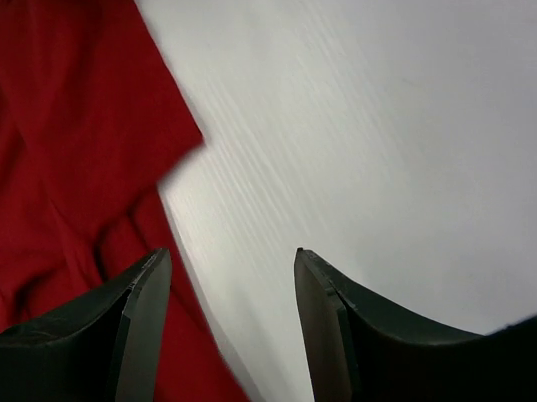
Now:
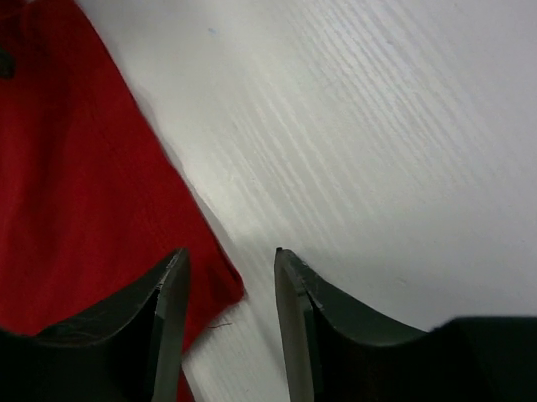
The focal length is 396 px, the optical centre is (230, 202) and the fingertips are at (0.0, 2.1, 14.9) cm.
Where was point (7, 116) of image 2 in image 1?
[61, 22]
